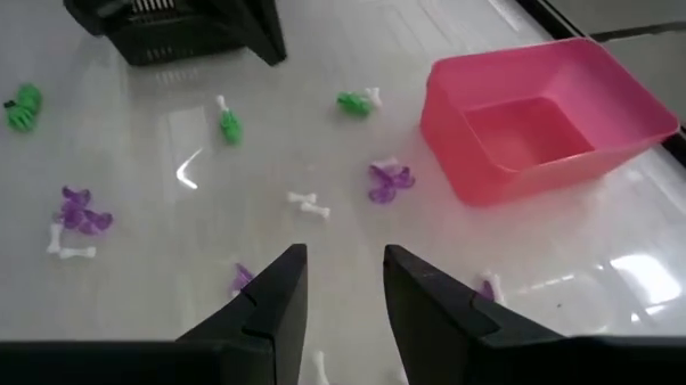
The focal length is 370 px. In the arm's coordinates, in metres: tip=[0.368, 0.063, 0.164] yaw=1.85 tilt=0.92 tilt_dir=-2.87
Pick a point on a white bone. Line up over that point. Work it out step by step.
White bone: at (68, 252)
Going straight down, the gripper lands at: (330, 362)
Gap right in the picture ~ -0.197 m
Gap up in the picture ~ 0.073 m
Picture right, in the arm's axes = (cos(yaw), sin(yaw)) = (cos(1.85), sin(1.85)) = (-0.276, 0.961)
Picture up, in the arm's axes = (-sin(yaw), cos(yaw)) = (-0.961, -0.276)
Move = gap right * picture right + gap up * picture up = -0.197 * (-0.276, 0.961) + 0.073 * (-0.961, -0.276) = (-0.016, -0.209) m
Goal = tip + move = (0.368, 0.063) + (-0.016, -0.209) = (0.352, -0.146) m
Length of the move = sqrt((-0.016)**2 + (-0.209)**2) = 0.210 m
Lined up already (within 0.02 m)? 0.210 >= 0.02, so no
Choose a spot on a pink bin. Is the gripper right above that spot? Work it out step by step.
Pink bin: at (540, 114)
Going straight down, the gripper lands at: (330, 362)
Gap right in the picture ~ 0.225 m
Gap up in the picture ~ 0.248 m
Picture right, in the arm's axes = (cos(yaw), sin(yaw)) = (cos(1.85), sin(1.85)) = (-0.276, 0.961)
Picture up, in the arm's axes = (-sin(yaw), cos(yaw)) = (-0.961, -0.276)
Move = gap right * picture right + gap up * picture up = 0.225 * (-0.276, 0.961) + 0.248 * (-0.961, -0.276) = (-0.300, 0.148) m
Goal = tip + move = (0.368, 0.063) + (-0.300, 0.148) = (0.068, 0.211) m
Length of the move = sqrt((-0.300)**2 + 0.148**2) = 0.335 m
Lined up (within 0.02 m)? 0.335 >= 0.02, so no
